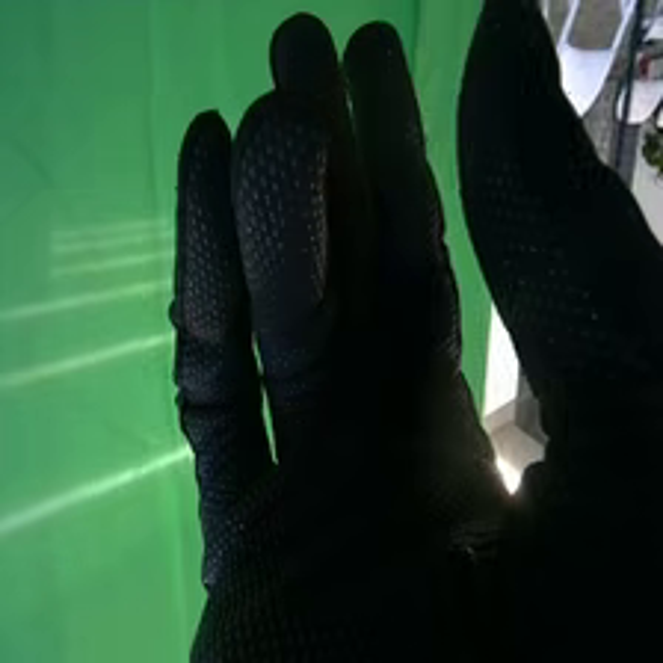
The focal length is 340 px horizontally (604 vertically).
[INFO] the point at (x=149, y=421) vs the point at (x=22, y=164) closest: point at (x=22, y=164)
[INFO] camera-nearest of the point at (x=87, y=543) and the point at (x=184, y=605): point at (x=87, y=543)
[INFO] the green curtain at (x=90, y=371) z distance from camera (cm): 63.7
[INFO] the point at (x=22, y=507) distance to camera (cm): 60.0
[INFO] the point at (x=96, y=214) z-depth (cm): 61.8
